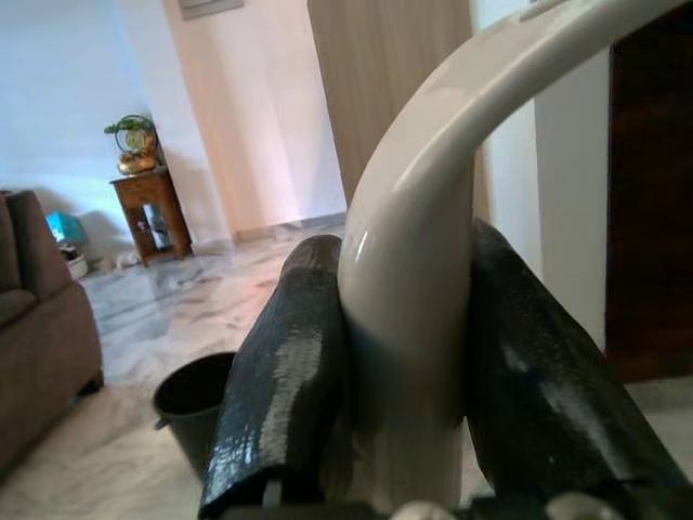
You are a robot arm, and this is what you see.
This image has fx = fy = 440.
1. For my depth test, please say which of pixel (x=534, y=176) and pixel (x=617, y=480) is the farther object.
Pixel (x=534, y=176)
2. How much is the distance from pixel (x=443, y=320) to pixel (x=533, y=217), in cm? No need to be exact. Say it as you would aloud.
Ninety-seven centimetres
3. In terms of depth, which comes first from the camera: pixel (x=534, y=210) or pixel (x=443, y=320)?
Pixel (x=443, y=320)
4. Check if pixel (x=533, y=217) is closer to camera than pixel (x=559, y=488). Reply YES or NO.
NO
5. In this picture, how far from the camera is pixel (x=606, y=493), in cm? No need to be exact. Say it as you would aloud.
Seven centimetres
